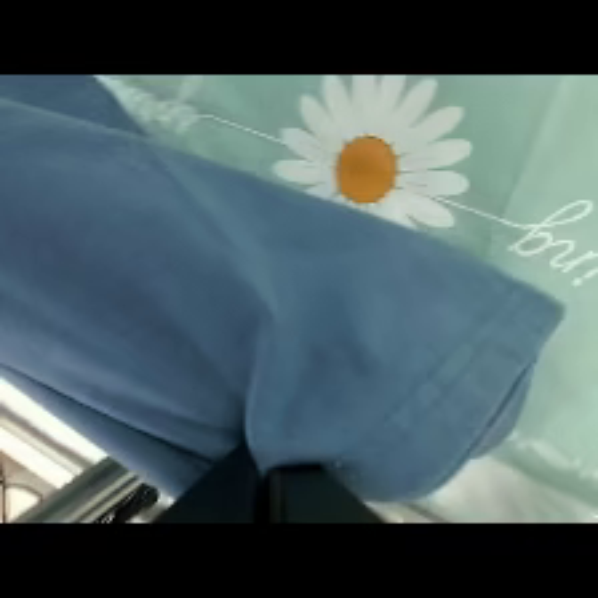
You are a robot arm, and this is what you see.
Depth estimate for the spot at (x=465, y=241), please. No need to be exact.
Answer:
~35 centimetres
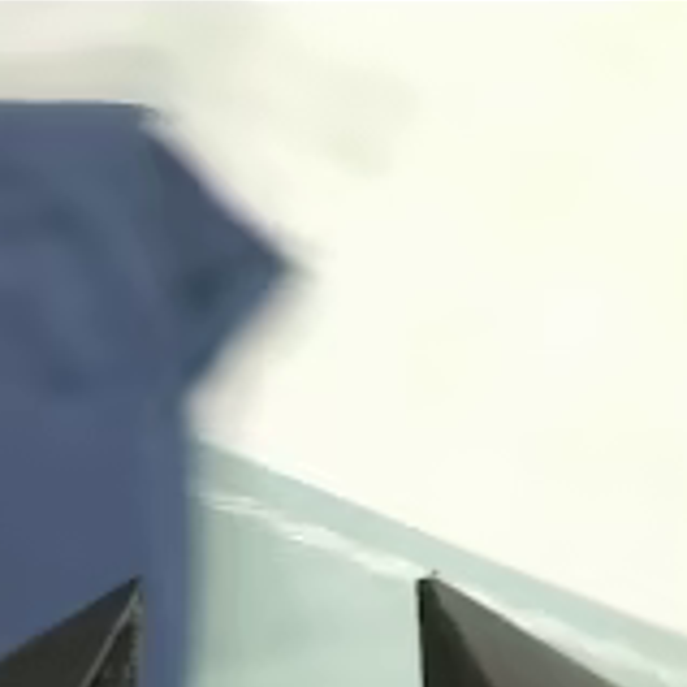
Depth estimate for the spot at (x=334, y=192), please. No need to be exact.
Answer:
~40 centimetres
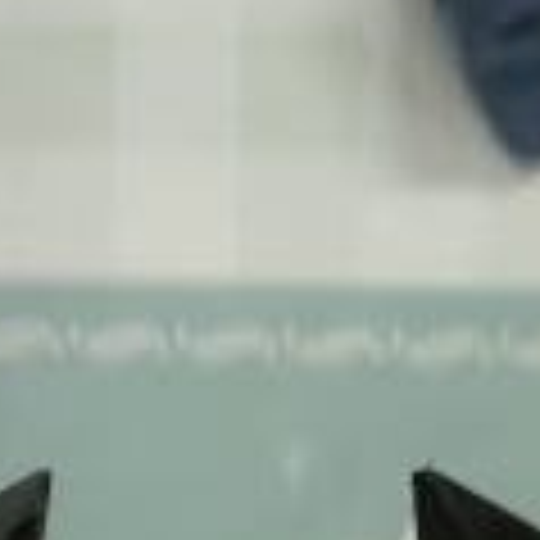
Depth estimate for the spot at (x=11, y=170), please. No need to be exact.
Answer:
~34 centimetres
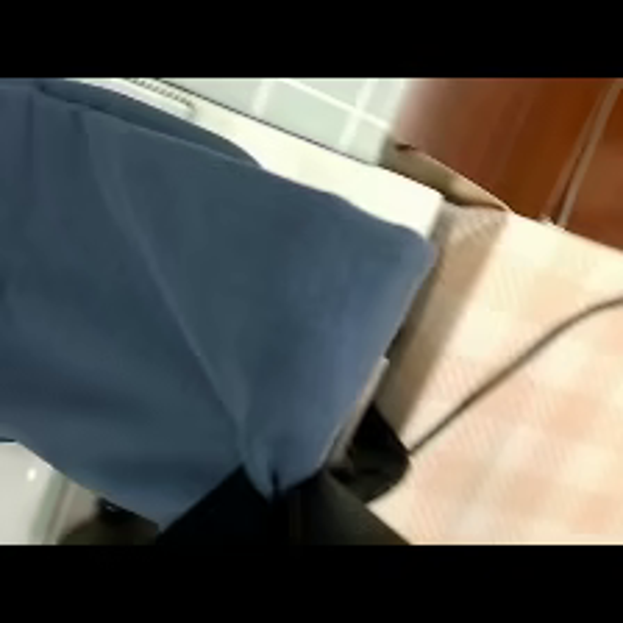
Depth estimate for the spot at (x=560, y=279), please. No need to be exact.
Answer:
~44 centimetres
